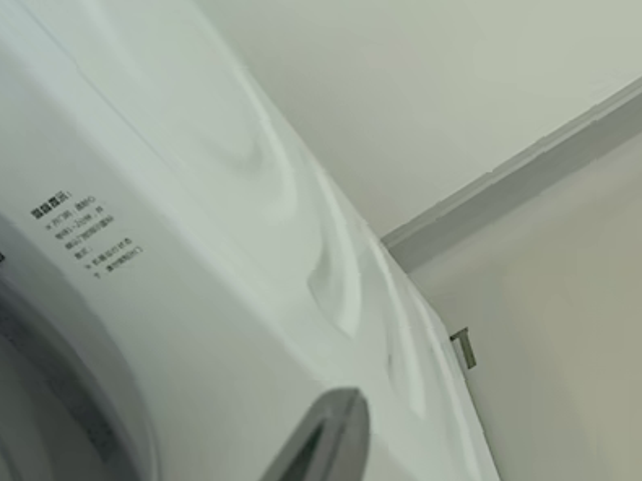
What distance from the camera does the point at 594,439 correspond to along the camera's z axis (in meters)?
0.67

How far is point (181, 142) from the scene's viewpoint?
1.581ft

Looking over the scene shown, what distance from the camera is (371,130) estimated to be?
102.7cm

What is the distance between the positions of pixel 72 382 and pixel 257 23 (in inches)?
25.56

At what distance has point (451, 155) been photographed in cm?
104.7

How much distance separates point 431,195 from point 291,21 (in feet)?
0.92

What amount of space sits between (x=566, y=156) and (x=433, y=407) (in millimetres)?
616

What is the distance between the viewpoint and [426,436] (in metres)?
0.55

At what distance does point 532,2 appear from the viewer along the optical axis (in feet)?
3.12

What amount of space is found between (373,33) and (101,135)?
2.059 feet

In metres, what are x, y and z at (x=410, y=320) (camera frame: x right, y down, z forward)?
(0.083, 0.074, 0.740)

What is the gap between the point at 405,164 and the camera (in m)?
1.05

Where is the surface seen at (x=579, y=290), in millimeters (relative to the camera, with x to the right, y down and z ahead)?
(286, 53, 859)

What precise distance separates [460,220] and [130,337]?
795mm

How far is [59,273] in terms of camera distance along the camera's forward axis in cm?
41.8

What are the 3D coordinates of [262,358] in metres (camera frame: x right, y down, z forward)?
(-0.030, 0.064, 0.441)

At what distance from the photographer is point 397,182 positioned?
1.06 metres

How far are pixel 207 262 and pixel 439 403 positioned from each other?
30.6 centimetres
